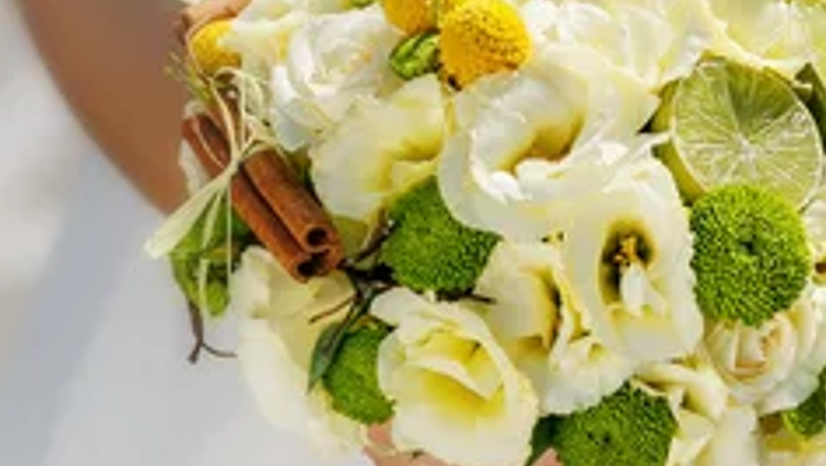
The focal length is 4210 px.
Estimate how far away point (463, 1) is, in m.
1.258
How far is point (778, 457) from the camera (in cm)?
128.9
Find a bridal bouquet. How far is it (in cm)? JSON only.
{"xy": [572, 222], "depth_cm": 123.8}
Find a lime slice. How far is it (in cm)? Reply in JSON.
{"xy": [743, 131], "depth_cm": 126.2}
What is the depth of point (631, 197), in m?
1.232
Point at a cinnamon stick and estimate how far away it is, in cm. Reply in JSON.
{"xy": [271, 201], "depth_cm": 127.7}
